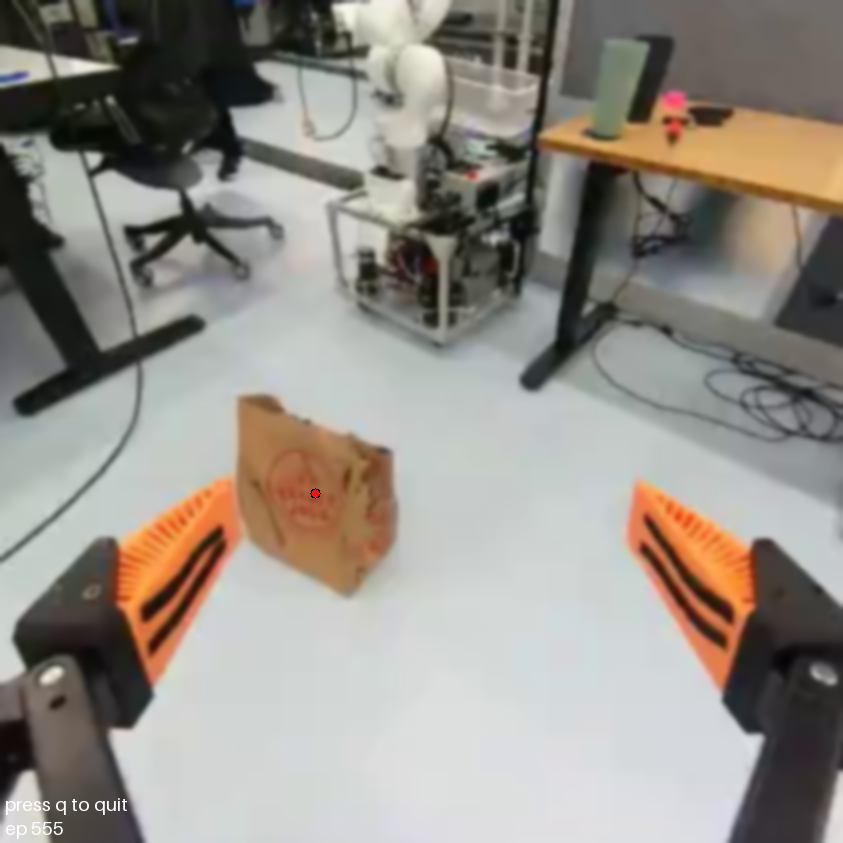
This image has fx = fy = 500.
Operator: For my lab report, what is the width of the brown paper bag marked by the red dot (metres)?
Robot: 0.364 metres
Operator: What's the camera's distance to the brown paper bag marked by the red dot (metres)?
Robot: 0.999 metres
